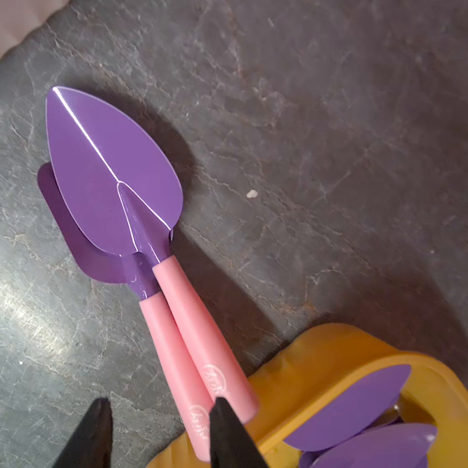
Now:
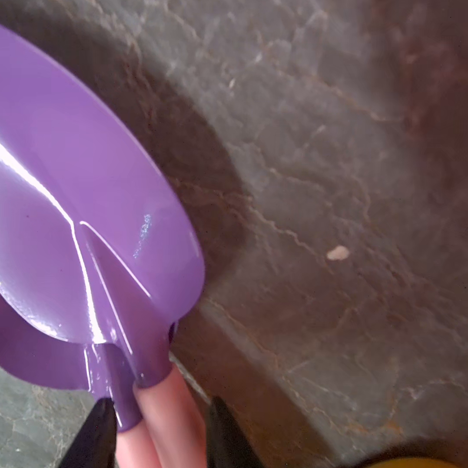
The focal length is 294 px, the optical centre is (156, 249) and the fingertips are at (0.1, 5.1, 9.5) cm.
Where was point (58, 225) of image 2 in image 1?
[110, 185]
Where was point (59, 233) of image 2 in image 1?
[110, 189]
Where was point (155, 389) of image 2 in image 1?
[164, 262]
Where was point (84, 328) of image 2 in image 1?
[124, 245]
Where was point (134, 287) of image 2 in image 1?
[149, 214]
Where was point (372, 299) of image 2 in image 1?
[275, 219]
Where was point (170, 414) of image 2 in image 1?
[174, 276]
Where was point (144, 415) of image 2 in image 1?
[159, 282]
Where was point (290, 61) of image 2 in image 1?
[212, 103]
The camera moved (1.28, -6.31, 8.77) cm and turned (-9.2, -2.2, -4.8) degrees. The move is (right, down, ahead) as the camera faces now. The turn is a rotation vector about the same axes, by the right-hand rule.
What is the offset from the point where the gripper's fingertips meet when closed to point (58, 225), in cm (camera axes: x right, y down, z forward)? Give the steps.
In image 1: (110, 185)
Lens distortion: small, but non-square pixels can throw off triangulation
Depth: about 9.2 cm
Right of the camera = (x - centre x) * depth / focal length = (58 - 156) * 9.2 / 294 = -3.1 cm
Down from the camera = (y - centre y) * depth / focal length = (225 - 249) * 9.2 / 294 = -0.8 cm
From the fingertips = (right, down, depth) - fingertips = (-3.1, -0.8, 9.2) - (0.1, 5.1, 9.5) = (-3.2, -5.9, -0.3) cm
Between the fingers? no
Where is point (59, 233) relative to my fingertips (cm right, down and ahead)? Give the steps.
In image 1: (110, 189)
Lens distortion: small
Corrected for the turn = (110, 189) rotated by (9.2, 2.2, 4.8) degrees = (127, 135)
Parallax in y = 135 - 233 = -98 px
Pixels from centre = 135 - 249 = -114 px
Depth = (focal length * move down - pixels from centre * move ahead) / parallax = (294 * (-6.31) - (-114) * 8.77) / (-98) = (-1855.14 - (-999.78)) / (-98) = -855.36 / (-98) = 8.7 cm
Right of the camera = (x - centre x) * depth / focal length = (59 - 156) * 8.7 / 294 = -2.9 cm
Down from the camera = (y - centre y) * depth / focal length = (233 - 249) * 8.7 / 294 = -0.5 cm
From the fingertips = (right, down, depth) - fingertips = (-2.9, -0.5, 8.7) - (0.1, 5.1, 9.5) = (-3.0, -5.6, -0.8) cm
Between the fingers? no
